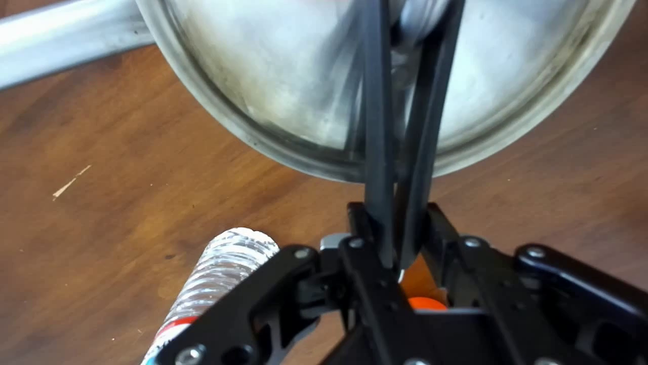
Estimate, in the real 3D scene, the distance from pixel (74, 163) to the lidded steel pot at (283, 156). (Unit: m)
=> 0.192 m
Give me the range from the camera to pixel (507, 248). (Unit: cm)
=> 28.4 cm
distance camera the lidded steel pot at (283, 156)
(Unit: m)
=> 0.162 m
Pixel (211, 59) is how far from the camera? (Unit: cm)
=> 14.9 cm
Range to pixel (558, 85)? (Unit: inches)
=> 6.1 in
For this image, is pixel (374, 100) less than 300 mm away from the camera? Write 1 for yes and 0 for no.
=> 1
